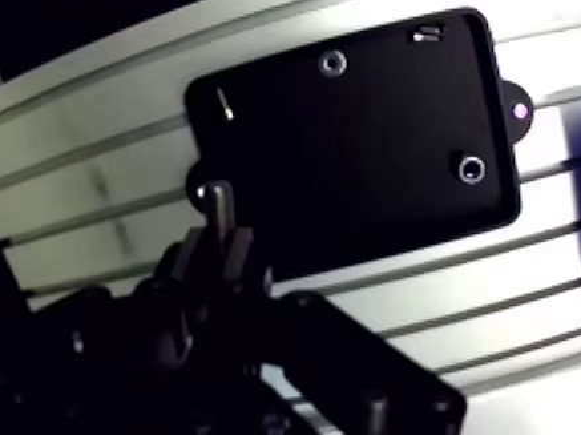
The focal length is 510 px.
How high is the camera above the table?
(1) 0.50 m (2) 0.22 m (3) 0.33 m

3

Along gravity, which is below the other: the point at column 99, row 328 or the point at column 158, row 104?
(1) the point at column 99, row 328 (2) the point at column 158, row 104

2

